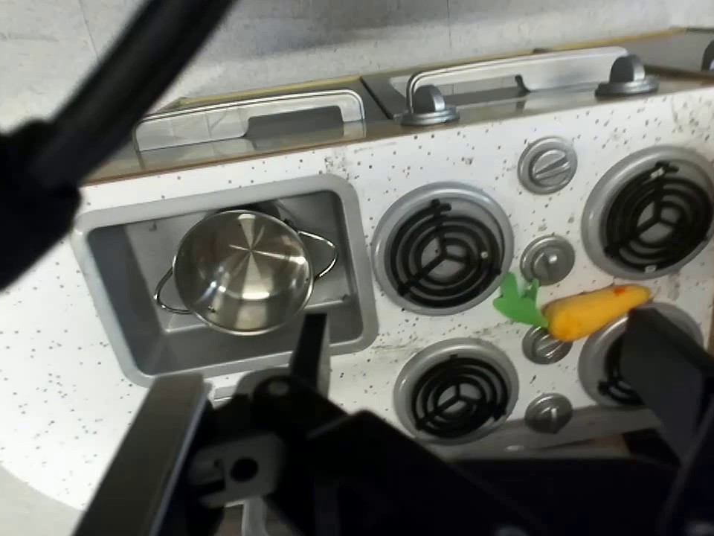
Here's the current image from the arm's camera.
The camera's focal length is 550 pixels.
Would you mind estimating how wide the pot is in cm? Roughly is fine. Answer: Around 13 centimetres.
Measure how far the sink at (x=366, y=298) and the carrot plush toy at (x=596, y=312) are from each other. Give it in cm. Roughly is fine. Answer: Around 23 centimetres.
